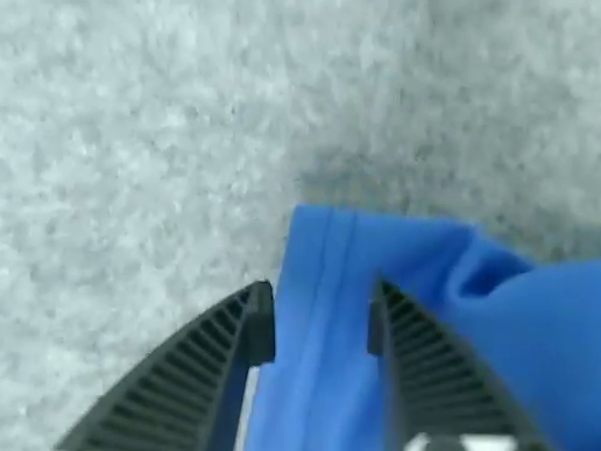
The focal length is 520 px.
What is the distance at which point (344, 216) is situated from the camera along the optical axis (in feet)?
0.491

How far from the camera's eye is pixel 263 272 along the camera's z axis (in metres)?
0.168

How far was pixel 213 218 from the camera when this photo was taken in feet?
0.556

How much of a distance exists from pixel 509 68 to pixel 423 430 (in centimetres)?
12.5

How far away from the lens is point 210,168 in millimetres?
170

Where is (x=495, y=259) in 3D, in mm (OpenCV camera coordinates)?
(54, 9, 146)

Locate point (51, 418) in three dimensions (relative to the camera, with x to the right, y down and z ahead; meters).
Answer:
(-0.079, 0.061, 0.171)

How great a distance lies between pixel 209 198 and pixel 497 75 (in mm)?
100

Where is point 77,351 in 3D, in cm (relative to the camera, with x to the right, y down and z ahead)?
(-7.1, 4.0, 17.1)

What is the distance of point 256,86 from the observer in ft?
0.556

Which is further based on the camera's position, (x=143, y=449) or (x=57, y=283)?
(x=57, y=283)

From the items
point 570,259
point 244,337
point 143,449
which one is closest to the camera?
point 143,449

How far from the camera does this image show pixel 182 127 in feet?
0.560

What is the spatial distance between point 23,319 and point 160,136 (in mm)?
74

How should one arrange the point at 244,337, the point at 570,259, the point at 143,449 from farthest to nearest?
the point at 570,259
the point at 244,337
the point at 143,449

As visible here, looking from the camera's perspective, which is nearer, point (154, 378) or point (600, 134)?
point (154, 378)

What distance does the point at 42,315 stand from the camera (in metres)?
0.172

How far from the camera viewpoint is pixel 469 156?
0.165m

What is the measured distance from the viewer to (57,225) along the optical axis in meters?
0.172

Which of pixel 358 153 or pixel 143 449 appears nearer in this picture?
pixel 143 449

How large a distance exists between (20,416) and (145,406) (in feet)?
0.349

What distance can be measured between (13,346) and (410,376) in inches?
5.36

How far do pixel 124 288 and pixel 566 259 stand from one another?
139mm
